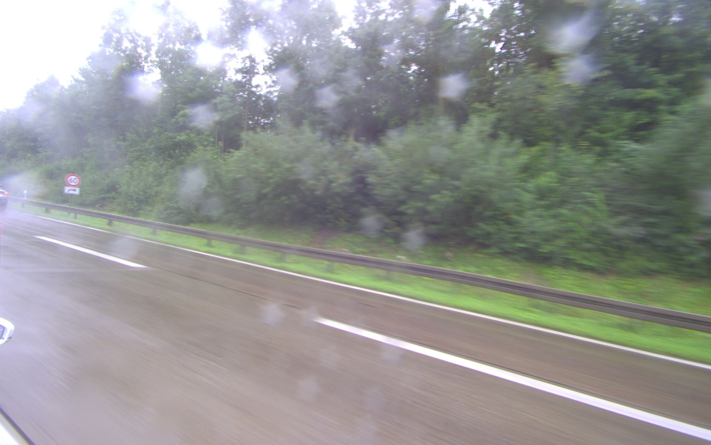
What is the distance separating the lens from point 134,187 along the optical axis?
26826 mm

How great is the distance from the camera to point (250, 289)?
7.87 m

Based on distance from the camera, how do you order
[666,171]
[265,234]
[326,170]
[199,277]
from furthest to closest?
1. [265,234]
2. [326,170]
3. [666,171]
4. [199,277]

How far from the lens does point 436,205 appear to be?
1285 cm

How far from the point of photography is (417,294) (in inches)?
379

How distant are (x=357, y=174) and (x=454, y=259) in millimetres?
6792

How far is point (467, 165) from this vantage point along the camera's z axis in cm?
1301

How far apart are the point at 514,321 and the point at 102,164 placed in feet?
138

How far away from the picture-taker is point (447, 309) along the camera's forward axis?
8663 mm

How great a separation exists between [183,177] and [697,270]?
28.6 meters

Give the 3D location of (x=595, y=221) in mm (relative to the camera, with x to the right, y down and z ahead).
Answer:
(7932, -336, 12158)

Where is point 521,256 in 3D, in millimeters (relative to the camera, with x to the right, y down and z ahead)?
(5872, 829, 13046)

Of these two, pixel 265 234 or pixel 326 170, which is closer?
pixel 326 170

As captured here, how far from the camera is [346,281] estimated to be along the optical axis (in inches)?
419

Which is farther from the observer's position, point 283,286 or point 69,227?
point 69,227

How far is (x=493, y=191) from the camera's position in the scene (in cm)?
1267

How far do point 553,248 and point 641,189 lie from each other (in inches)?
138

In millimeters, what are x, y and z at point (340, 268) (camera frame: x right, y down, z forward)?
(-651, 1352, 14425)

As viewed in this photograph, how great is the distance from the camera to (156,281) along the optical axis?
7.39 meters

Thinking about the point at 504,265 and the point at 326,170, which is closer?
the point at 504,265

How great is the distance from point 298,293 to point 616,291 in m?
9.73

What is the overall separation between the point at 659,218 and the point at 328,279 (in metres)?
10.8

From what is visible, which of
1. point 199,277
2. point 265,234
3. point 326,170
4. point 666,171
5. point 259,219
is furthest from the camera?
point 259,219
